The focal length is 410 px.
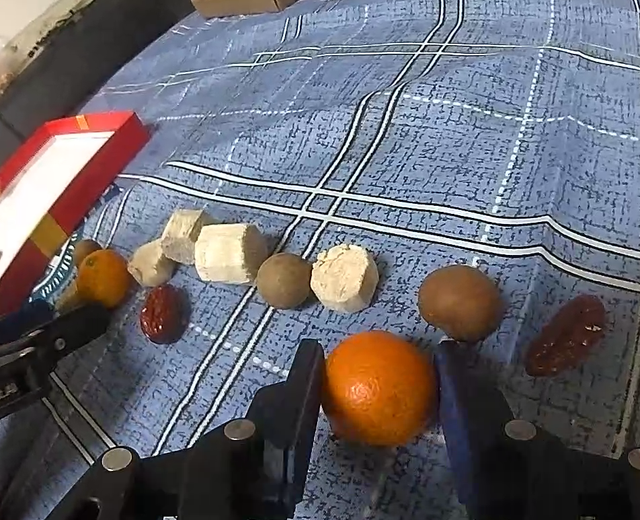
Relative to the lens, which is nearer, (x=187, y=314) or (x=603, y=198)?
(x=603, y=198)

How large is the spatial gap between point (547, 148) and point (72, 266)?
1.005ft

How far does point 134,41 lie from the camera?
112.8 centimetres

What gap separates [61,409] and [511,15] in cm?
39.0

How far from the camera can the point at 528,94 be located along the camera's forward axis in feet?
0.619

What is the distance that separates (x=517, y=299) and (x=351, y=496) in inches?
3.34

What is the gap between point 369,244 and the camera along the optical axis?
170mm

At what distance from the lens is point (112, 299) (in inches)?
8.07

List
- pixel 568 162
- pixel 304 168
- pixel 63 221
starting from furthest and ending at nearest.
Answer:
pixel 63 221 > pixel 304 168 > pixel 568 162

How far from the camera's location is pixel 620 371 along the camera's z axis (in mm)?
100

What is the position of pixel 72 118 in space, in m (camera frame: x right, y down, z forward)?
(-0.295, -0.160, 0.403)

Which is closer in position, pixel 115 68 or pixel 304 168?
pixel 304 168

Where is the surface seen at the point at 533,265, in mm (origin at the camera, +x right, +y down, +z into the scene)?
(75, 2, 133)

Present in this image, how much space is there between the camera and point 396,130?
207mm

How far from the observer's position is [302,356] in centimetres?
11.0

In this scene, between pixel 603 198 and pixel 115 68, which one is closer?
pixel 603 198

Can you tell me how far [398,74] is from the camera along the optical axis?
243mm

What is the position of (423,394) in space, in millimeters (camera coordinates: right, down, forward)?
(26, 35, 100)

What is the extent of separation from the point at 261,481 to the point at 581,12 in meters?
0.342

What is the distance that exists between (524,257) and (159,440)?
0.161 meters

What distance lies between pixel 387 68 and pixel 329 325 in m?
0.185

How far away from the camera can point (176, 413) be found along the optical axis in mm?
156

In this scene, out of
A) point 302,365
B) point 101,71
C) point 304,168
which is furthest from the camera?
point 101,71
